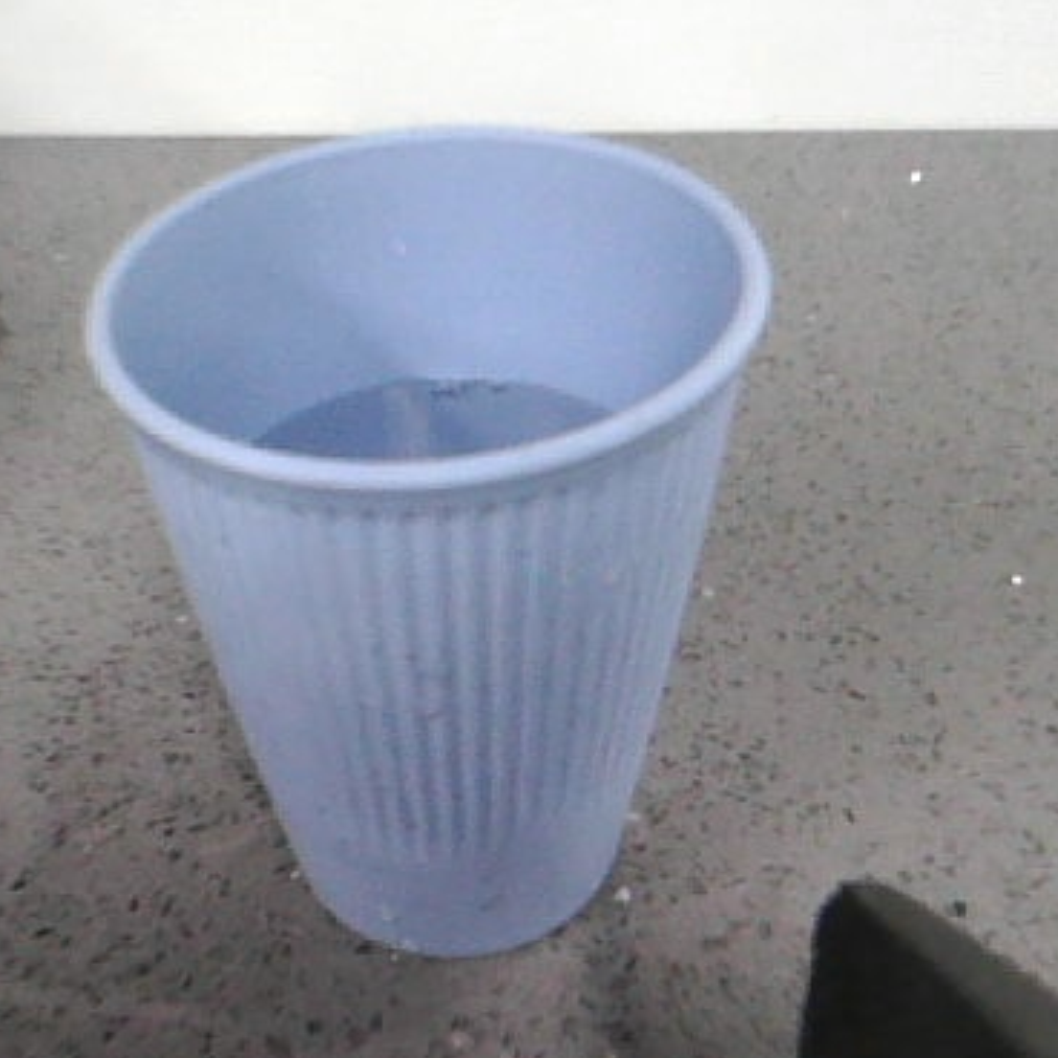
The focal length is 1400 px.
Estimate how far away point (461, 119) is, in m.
0.435
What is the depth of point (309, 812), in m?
0.202
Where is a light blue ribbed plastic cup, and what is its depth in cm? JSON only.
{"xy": [441, 633], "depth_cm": 15.6}
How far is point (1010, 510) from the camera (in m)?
0.290
